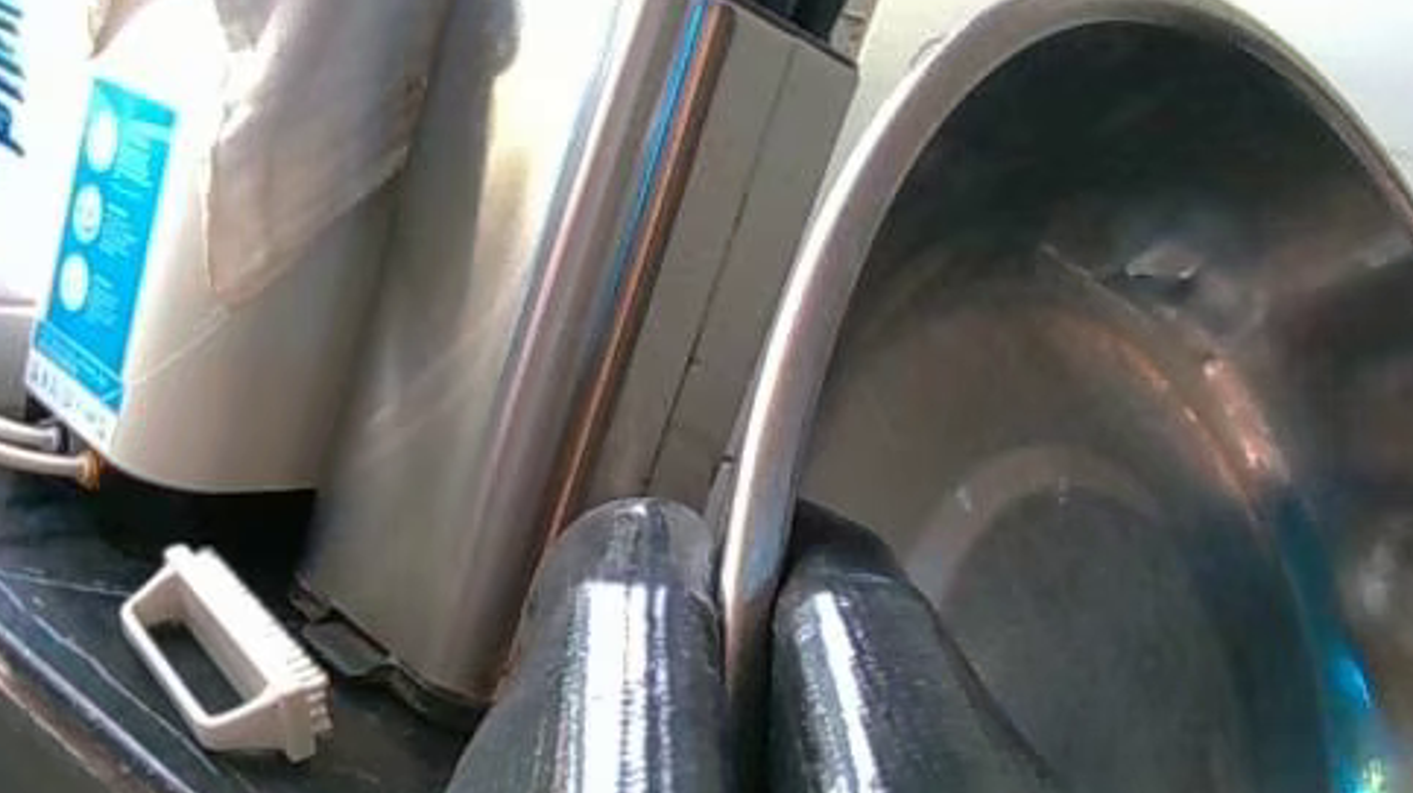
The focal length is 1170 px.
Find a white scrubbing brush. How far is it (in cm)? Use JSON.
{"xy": [226, 659], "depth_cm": 33.1}
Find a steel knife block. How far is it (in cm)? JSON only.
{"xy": [554, 329], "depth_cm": 34.4}
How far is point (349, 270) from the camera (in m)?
0.382
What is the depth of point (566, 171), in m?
0.337
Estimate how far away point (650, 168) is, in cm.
33.6
